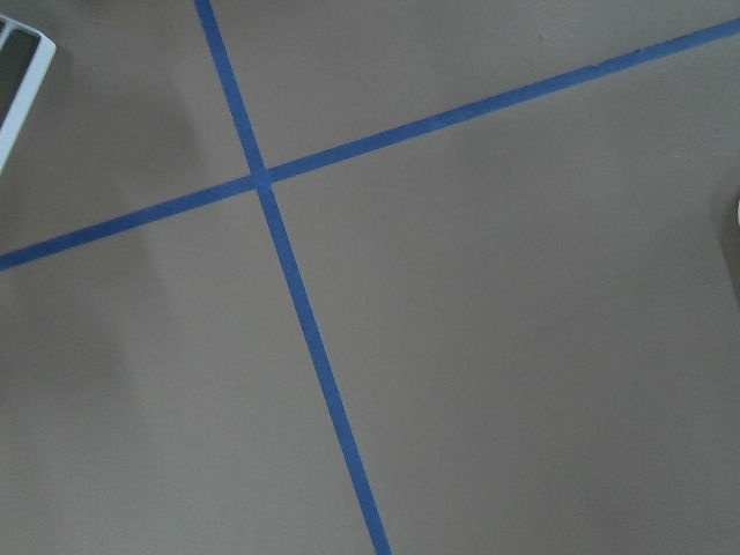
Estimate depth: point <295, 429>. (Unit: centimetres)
roughly 35.0cm

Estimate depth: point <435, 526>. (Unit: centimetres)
roughly 35.2cm

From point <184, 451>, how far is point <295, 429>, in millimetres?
roughly 73mm

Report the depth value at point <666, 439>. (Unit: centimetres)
roughly 35.7cm

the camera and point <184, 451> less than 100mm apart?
no

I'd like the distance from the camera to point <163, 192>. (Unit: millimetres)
roughly 349mm

